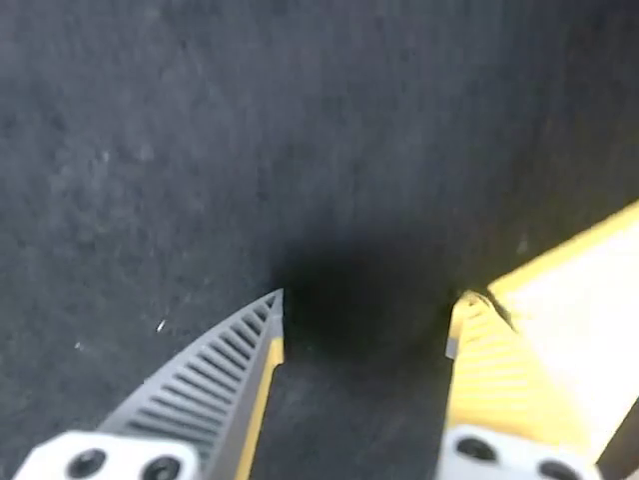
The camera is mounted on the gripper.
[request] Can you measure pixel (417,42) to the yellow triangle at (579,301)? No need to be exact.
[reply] Close to 0.08 m.
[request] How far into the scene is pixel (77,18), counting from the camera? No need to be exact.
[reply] I'd say 0.09 m.
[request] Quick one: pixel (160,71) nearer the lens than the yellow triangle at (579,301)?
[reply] yes
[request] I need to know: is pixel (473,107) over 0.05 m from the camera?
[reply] yes
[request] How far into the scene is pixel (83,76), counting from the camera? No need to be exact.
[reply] Approximately 0.09 m.
